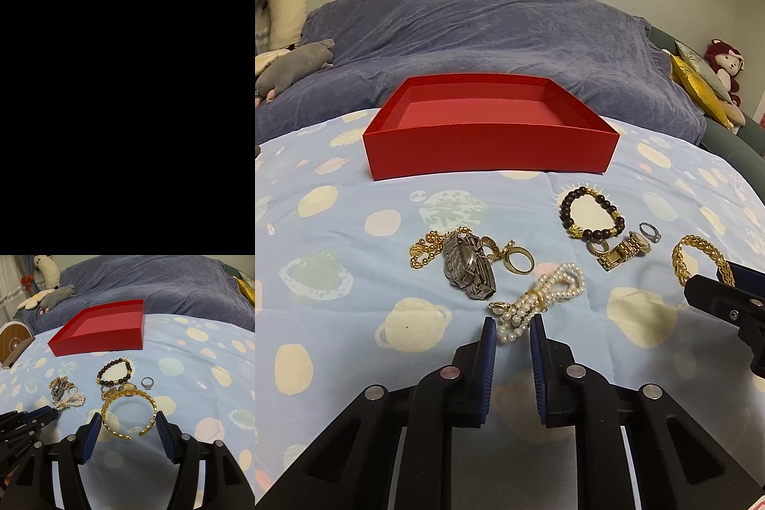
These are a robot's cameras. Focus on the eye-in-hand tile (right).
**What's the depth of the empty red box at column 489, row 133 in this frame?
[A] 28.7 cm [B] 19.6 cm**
[B]

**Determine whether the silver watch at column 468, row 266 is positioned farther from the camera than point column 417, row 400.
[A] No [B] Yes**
[B]

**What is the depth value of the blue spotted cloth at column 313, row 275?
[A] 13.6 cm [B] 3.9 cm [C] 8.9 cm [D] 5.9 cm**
[A]

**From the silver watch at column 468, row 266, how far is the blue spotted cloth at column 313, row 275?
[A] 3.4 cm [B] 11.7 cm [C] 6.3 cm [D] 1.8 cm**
[B]

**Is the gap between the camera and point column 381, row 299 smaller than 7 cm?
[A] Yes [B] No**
[B]

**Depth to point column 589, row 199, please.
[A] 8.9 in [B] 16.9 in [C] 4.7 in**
[A]

